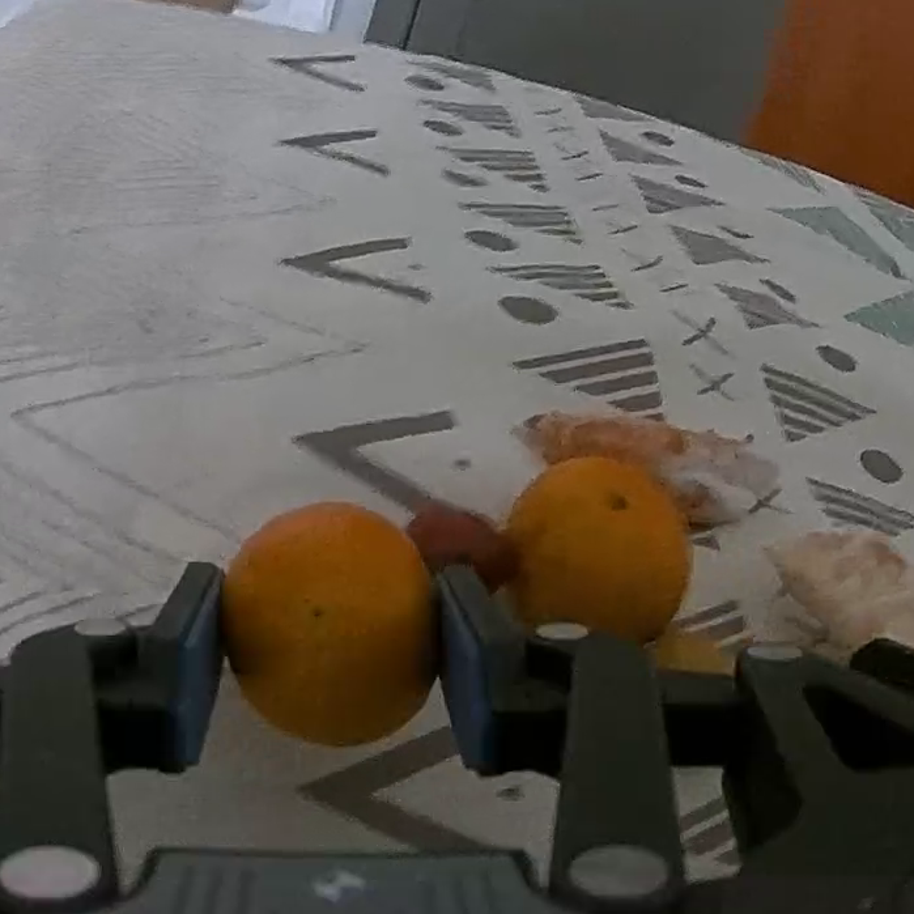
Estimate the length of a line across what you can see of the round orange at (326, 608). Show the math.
Real size ≈ 3.6 cm
Edge pixels: (319, 504), (337, 745)
Apparent size = √((337 − 319)² + (745 − 504)²) = 242 px
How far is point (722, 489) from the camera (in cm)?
24.2
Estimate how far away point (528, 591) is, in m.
0.196
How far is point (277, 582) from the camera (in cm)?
13.4
